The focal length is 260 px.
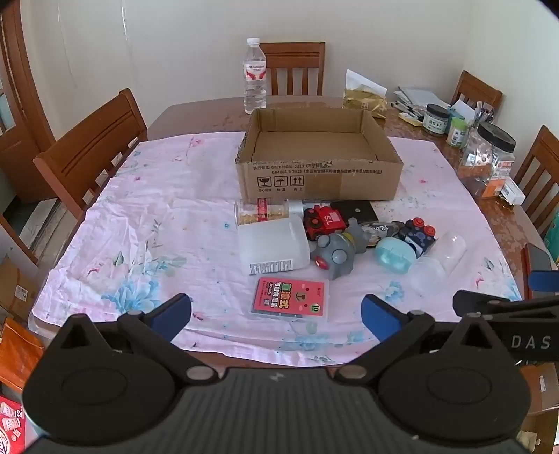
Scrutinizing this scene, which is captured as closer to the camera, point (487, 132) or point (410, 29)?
point (487, 132)

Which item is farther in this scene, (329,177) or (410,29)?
(410,29)

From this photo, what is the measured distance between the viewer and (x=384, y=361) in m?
0.06

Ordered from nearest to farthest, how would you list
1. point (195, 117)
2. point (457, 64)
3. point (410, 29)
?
point (195, 117) → point (410, 29) → point (457, 64)

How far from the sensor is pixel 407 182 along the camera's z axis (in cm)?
44.7

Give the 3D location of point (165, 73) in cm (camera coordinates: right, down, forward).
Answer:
(-65.5, -94.6, 120.8)

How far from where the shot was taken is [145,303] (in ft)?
0.95

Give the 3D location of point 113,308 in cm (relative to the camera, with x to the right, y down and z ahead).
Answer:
(-21.4, 9.6, 28.2)

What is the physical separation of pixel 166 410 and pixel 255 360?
224 millimetres

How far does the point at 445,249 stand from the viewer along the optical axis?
0.29m

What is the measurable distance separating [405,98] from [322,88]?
46.9cm

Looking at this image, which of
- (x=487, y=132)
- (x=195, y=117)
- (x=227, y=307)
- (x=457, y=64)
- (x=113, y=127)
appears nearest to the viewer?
(x=227, y=307)

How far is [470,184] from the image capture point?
428 mm

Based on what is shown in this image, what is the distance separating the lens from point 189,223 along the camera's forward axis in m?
0.39

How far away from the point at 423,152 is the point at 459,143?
158mm

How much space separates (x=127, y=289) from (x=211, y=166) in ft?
0.93

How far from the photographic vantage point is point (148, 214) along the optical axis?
1.302ft

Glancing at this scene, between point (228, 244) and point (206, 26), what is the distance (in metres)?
1.35

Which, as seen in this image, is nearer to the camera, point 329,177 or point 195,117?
point 329,177

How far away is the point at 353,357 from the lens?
0.25 m

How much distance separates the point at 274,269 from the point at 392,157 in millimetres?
265

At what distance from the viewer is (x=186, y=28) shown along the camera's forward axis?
1021mm

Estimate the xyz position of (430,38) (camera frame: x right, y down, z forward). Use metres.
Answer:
(0.913, -1.160, 1.002)
